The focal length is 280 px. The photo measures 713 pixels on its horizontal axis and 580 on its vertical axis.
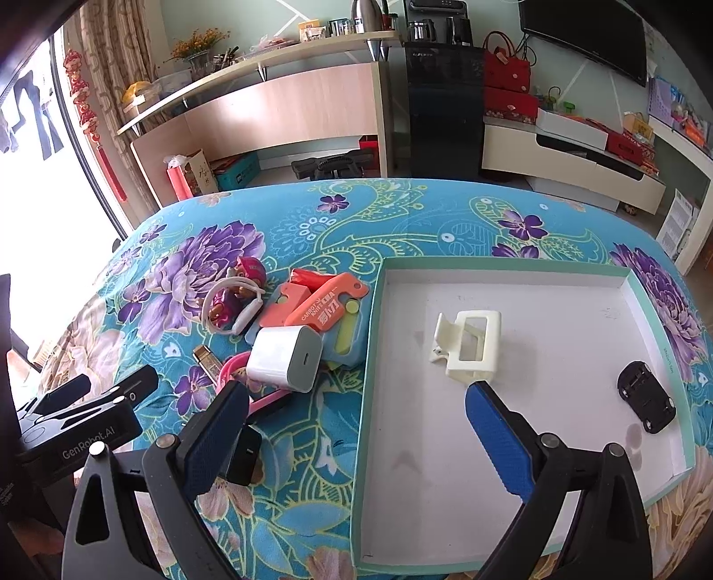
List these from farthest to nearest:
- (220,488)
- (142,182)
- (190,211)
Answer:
(142,182)
(190,211)
(220,488)

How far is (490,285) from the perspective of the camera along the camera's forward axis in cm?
23.4

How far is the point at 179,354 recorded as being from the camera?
0.23 metres

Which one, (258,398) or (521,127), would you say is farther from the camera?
(521,127)

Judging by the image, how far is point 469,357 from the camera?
0.17m

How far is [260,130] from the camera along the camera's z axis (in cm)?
122.5

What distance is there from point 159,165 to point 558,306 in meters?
1.70

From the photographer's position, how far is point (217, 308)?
9.29 inches

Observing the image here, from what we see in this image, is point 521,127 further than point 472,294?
Yes

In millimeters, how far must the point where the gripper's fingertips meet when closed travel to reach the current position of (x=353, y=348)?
70

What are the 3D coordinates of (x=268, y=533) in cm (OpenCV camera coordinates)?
(-5.7, 14.9, 12.7)

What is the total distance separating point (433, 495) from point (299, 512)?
0.09 metres

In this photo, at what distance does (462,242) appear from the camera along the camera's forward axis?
10.84 inches

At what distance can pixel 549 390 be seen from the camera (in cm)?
16.2

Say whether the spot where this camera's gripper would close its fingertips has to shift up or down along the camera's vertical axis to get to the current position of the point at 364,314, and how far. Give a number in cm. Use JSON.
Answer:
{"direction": "up", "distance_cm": 3.1}

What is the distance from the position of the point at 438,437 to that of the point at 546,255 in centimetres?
23.4

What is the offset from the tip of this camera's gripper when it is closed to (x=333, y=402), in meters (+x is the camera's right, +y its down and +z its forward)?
(-0.017, 0.033, 0.061)

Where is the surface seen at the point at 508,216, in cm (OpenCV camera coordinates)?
(19.4, -11.4, 29.4)

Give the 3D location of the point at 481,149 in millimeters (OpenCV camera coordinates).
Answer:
(572, -714, 993)

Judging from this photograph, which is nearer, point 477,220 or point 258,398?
point 258,398

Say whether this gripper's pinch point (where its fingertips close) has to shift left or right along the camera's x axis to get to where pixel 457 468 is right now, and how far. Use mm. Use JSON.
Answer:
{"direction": "right", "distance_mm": 64}

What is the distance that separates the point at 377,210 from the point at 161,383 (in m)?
0.31

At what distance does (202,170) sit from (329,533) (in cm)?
157.2

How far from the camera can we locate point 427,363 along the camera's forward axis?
19.7cm

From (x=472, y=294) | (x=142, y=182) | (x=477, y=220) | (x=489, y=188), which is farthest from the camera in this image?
(x=142, y=182)

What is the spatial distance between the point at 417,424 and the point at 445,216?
0.791ft

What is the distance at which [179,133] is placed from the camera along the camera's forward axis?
1124 mm
